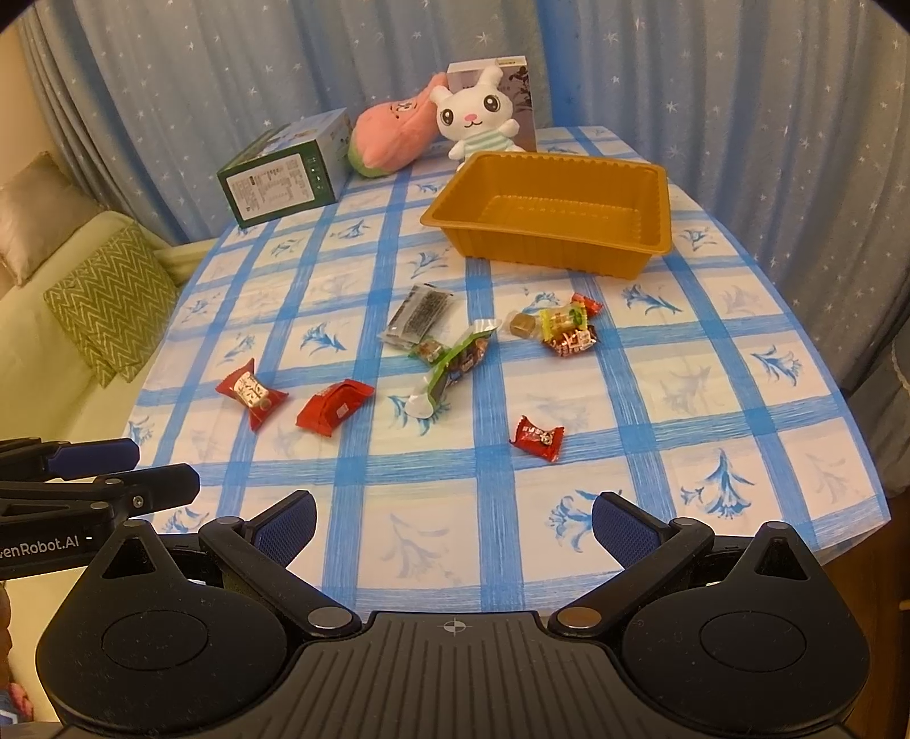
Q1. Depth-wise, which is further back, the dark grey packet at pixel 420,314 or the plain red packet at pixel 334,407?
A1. The dark grey packet.

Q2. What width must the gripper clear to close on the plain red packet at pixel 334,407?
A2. Approx. 3 cm.

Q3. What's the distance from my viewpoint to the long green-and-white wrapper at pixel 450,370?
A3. Approx. 36 cm.

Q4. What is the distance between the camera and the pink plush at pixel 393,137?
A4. Approx. 64 cm.

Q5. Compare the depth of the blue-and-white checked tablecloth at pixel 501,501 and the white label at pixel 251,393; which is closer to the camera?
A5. The blue-and-white checked tablecloth.

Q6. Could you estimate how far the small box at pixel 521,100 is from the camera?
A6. Approx. 58 cm.

